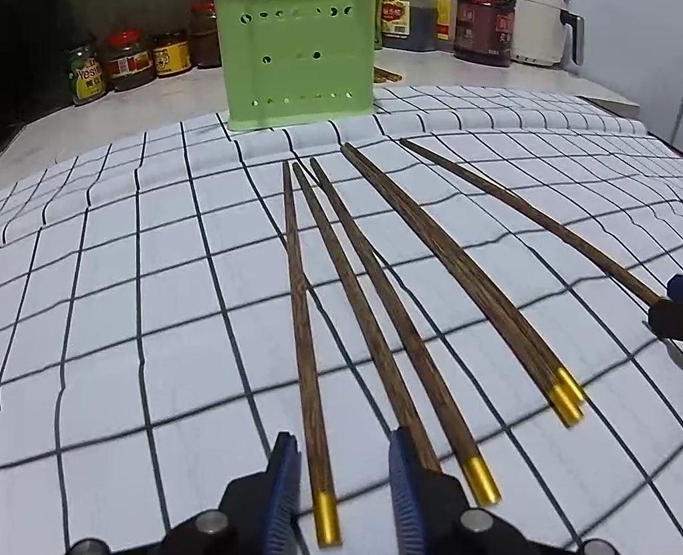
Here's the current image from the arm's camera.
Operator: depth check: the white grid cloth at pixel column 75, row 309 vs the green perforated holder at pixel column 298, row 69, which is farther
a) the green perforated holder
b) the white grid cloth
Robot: a) the green perforated holder
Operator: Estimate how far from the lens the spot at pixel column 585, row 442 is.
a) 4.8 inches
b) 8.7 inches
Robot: a) 4.8 inches
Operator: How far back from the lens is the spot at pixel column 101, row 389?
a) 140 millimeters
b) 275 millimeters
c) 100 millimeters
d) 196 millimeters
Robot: a) 140 millimeters
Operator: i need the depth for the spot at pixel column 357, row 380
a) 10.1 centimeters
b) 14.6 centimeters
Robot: b) 14.6 centimeters
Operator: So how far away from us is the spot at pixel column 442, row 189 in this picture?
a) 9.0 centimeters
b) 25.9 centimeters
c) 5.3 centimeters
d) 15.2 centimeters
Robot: b) 25.9 centimeters
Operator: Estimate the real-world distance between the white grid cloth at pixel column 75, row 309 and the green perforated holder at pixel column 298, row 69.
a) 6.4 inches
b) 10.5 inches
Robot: b) 10.5 inches
